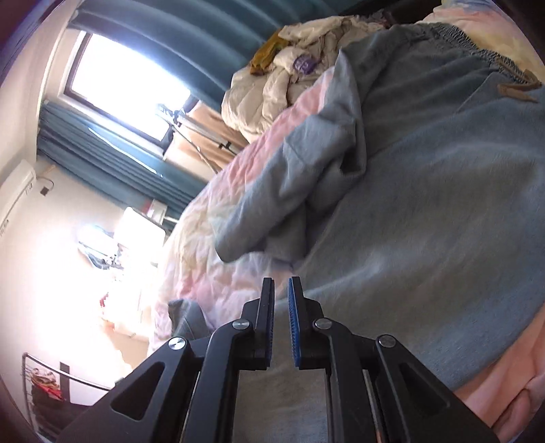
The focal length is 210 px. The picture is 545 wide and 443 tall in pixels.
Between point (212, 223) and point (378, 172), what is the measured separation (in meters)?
0.400

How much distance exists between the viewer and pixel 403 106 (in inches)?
7.81

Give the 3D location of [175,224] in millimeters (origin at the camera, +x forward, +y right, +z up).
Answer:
(1753, -928, 49)

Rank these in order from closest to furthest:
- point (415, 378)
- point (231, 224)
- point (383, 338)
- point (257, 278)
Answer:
point (415, 378), point (383, 338), point (231, 224), point (257, 278)

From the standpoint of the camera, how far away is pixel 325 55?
638 millimetres

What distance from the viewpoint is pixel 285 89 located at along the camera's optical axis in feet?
2.527

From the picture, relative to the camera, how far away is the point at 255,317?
87mm

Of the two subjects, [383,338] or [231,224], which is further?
[231,224]

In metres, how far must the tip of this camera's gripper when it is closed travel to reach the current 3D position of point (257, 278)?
0.191

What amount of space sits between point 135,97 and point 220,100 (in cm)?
78.1

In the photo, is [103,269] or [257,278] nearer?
[257,278]

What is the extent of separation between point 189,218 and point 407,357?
60.8cm

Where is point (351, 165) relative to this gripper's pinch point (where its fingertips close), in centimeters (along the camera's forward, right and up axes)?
(5.8, 7.1, 9.8)

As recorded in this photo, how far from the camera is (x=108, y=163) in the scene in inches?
51.64

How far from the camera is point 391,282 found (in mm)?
141

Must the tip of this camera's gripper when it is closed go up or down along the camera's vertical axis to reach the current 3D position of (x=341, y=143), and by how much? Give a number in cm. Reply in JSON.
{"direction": "up", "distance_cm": 11.4}

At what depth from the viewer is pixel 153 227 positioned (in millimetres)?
1302

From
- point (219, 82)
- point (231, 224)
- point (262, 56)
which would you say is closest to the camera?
point (231, 224)

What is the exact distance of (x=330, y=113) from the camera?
0.213 m

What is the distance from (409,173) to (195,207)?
558mm

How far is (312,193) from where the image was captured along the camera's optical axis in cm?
21.5

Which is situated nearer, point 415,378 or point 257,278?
point 415,378

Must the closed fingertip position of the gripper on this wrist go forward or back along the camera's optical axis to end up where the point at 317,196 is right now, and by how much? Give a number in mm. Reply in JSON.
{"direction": "forward", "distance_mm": 86}

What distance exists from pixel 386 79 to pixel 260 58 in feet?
2.678

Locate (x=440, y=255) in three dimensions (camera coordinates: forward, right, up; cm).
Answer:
(11.9, 12.1, -1.9)

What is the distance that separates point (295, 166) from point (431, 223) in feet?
0.464

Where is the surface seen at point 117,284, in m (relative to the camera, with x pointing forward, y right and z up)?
(1.137, -1.145, -0.396)
